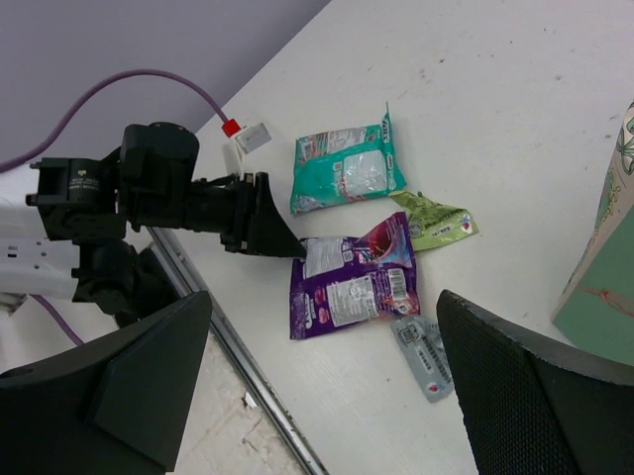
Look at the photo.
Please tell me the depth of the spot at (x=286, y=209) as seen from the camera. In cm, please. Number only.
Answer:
58.9
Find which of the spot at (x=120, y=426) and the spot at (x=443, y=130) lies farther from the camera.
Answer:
spot at (x=443, y=130)
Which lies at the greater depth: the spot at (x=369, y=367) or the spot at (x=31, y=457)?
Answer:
spot at (x=369, y=367)
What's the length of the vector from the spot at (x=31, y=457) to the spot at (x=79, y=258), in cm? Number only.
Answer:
48.3
